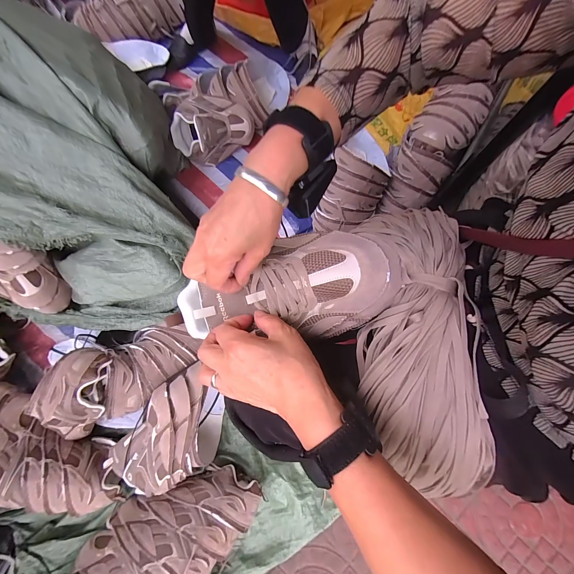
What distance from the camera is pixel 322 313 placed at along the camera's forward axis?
315 millimetres

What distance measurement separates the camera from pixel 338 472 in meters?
0.18

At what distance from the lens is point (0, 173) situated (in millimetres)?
551

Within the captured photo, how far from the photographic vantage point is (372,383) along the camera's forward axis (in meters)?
0.28

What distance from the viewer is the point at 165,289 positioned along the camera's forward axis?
24.90 inches

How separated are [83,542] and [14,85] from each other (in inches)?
42.33

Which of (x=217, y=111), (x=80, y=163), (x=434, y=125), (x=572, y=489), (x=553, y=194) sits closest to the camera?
(x=553, y=194)

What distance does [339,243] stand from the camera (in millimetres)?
298

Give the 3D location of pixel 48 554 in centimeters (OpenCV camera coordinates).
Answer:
(-57.0, 64.2, 61.4)

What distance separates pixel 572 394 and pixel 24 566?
1.09 m

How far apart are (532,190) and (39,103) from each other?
0.91 metres

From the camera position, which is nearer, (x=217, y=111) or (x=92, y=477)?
(x=92, y=477)

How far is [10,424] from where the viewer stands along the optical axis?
59.9 cm

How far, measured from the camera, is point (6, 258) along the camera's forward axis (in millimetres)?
564

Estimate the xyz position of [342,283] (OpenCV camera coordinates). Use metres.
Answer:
(0.060, -0.004, 0.284)

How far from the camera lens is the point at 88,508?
565 millimetres

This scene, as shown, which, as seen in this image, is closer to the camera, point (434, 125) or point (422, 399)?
point (422, 399)

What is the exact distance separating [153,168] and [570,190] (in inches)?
32.20

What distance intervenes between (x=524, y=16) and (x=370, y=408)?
32.8cm

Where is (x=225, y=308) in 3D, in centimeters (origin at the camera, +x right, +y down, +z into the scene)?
(-7.1, 2.6, 30.2)

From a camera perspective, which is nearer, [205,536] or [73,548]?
[205,536]

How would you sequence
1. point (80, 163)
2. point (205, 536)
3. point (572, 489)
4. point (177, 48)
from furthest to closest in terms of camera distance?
point (177, 48) → point (80, 163) → point (205, 536) → point (572, 489)

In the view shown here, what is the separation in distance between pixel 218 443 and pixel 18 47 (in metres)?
1.02
